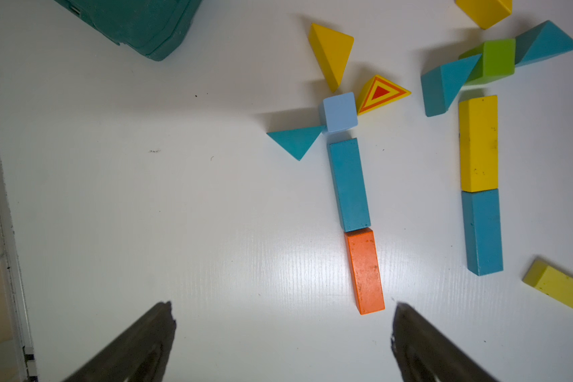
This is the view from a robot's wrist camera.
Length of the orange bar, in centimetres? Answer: 9 cm
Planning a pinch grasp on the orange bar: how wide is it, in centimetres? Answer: 3 cm
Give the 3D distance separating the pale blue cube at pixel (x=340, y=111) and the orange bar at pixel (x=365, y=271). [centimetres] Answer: 16 cm
